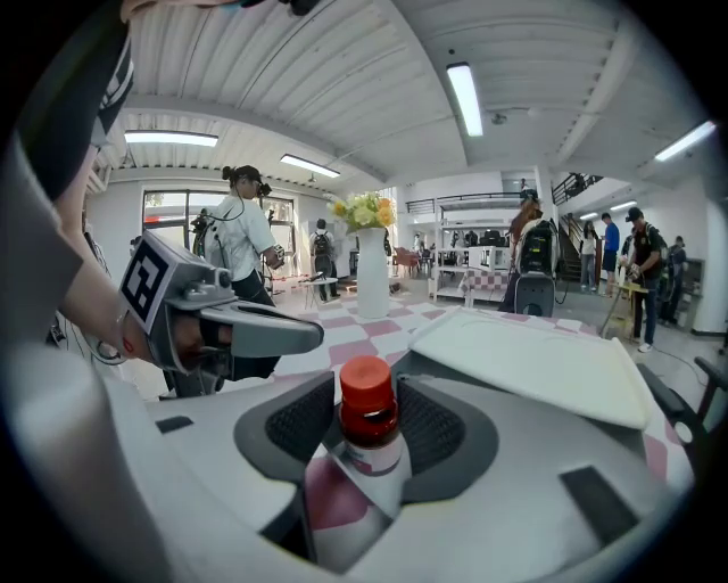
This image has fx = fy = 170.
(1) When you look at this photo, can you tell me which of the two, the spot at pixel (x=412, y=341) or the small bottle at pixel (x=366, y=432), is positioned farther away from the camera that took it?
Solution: The spot at pixel (x=412, y=341)
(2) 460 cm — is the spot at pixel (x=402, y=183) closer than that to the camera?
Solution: Yes
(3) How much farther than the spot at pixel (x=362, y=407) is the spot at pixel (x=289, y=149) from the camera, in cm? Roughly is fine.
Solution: 235 cm
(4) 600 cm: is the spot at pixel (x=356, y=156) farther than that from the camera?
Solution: No
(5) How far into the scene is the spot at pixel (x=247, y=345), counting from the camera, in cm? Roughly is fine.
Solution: 12 cm
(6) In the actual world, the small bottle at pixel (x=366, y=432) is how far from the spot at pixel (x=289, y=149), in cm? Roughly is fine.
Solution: 372 cm
